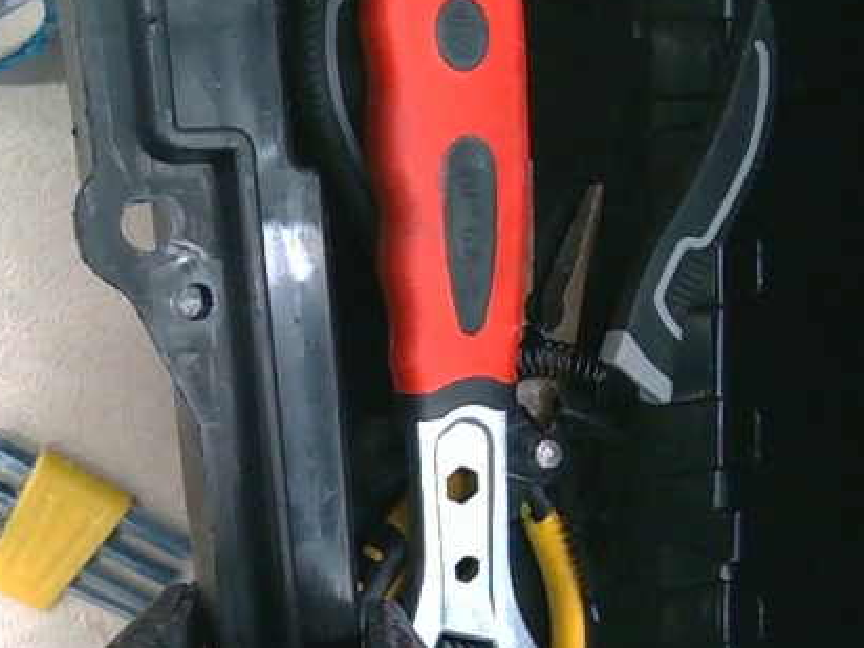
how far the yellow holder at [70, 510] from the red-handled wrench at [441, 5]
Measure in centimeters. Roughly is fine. 13 cm
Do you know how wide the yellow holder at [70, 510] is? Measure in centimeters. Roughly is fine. 2 cm
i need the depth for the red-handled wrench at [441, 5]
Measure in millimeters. 132 mm
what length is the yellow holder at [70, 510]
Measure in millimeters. 34 mm
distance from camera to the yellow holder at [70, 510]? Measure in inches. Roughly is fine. 8 in
